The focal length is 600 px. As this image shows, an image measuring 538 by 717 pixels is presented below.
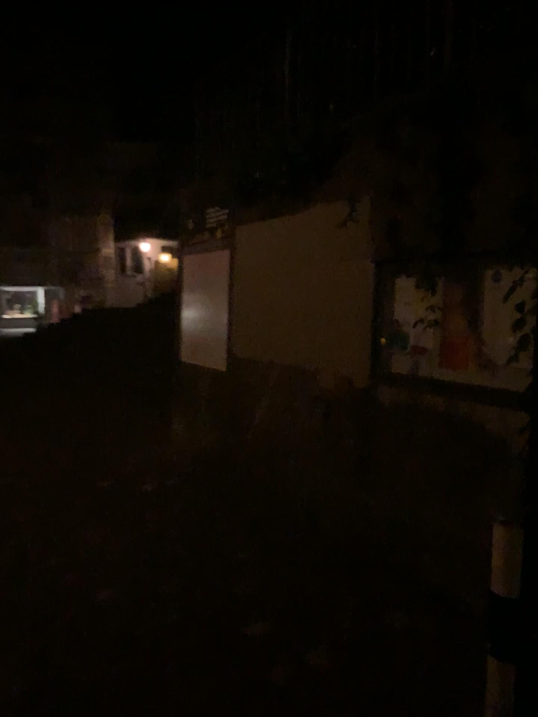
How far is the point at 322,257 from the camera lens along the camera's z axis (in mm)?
3518

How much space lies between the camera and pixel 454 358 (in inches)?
106

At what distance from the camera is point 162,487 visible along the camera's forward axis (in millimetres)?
4398

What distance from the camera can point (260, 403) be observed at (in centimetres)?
417

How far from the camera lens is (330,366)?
11.4 ft

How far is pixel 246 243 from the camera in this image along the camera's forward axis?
4.36 metres

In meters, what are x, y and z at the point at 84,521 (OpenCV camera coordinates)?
(-1.16, 1.08, 3.81)

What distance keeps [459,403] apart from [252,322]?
1.93 m

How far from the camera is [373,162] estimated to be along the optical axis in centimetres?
291

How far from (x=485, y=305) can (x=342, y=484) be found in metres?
1.34

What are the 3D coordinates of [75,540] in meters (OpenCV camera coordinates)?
(-1.12, 1.11, 3.53)

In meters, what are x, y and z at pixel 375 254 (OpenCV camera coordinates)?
(0.55, -0.49, 3.10)

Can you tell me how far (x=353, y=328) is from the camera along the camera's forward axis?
129 inches

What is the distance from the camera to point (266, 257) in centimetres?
409
